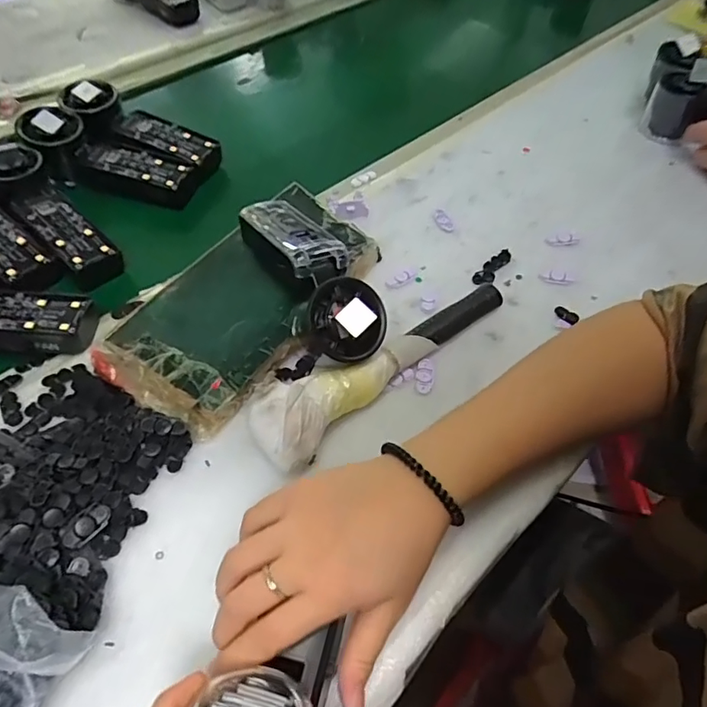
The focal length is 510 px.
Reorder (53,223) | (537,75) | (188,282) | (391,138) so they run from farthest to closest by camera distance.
(391,138) → (537,75) → (53,223) → (188,282)

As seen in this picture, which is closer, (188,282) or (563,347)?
(563,347)

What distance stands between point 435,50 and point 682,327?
73.5 cm

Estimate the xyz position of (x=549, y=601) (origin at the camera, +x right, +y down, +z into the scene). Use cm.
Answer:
(18.3, 23.1, 46.2)

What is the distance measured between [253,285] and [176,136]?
0.785ft

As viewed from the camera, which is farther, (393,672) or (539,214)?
(539,214)

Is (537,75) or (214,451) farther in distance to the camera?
(537,75)

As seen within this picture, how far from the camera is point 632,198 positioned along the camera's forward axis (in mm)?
520

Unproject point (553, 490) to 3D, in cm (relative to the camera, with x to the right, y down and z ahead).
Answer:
(13.2, 9.1, 33.0)

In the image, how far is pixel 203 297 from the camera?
1.331 ft

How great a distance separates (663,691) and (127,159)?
0.60m

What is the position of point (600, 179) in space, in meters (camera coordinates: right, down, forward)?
(0.266, -0.186, 0.551)

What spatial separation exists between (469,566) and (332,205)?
334 mm

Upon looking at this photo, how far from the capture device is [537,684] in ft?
1.41

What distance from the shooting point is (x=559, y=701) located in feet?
1.35

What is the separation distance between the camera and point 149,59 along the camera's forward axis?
0.68m

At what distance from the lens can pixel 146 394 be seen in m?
0.37

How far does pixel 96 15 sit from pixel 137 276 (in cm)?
42.4

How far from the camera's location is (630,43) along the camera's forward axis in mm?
713

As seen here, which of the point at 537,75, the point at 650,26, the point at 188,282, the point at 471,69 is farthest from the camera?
the point at 471,69

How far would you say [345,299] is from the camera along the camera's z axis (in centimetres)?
35.6

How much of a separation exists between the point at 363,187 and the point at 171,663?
434 mm

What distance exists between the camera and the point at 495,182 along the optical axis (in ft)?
1.72
